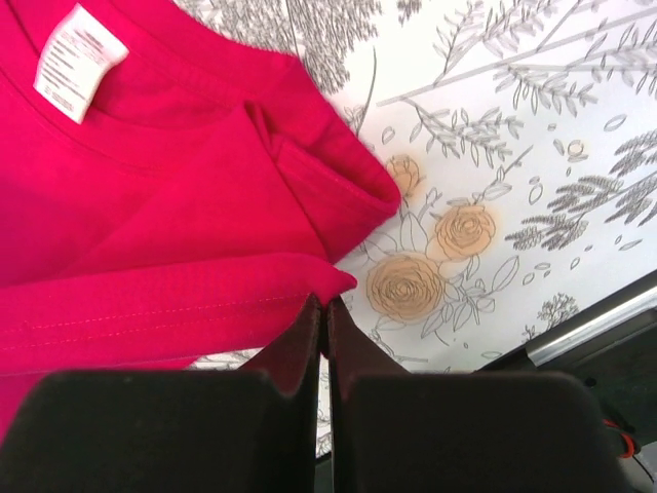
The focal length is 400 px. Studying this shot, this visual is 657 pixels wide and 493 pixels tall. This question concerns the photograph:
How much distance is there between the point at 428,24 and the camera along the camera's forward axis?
157 mm

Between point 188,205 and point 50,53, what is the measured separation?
0.278ft

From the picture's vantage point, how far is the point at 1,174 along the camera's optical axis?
20.1cm

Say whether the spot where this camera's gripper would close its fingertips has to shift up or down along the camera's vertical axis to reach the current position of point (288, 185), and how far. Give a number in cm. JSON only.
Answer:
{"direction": "up", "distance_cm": 4.7}

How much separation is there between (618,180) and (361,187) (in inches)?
4.32

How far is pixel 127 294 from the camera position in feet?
0.519

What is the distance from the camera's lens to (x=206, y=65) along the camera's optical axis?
6.72 inches

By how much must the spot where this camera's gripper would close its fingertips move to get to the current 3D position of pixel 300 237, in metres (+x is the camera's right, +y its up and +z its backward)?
(-0.011, 0.025, -0.025)

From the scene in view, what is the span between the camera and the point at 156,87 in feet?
0.581

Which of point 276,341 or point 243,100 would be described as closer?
point 276,341

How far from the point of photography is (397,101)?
17.0cm

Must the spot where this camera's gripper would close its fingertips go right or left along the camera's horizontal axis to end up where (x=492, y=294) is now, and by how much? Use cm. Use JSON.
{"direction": "right", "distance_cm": 8.2}

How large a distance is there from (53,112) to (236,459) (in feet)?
0.694

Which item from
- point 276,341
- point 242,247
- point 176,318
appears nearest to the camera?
point 276,341

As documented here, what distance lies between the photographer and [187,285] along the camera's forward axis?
6.11 inches

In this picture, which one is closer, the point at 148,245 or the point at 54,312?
the point at 54,312

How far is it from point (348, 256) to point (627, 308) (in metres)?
0.138

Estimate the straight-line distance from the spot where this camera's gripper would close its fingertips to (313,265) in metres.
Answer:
0.014

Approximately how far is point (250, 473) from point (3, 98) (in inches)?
9.02

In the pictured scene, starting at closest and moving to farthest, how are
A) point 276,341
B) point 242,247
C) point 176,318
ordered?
point 276,341 < point 176,318 < point 242,247

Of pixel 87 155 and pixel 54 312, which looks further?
pixel 87 155

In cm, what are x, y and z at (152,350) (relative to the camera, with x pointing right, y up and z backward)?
(-7.3, -4.1, -16.5)

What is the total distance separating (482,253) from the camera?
0.628ft

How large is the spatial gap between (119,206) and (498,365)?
0.213 metres

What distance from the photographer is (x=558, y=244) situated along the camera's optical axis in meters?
0.185

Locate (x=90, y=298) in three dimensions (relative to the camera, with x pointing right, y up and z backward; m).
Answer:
(-0.095, -0.019, -0.160)

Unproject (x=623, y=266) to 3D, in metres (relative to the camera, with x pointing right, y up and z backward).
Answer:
(0.137, -0.007, -0.185)
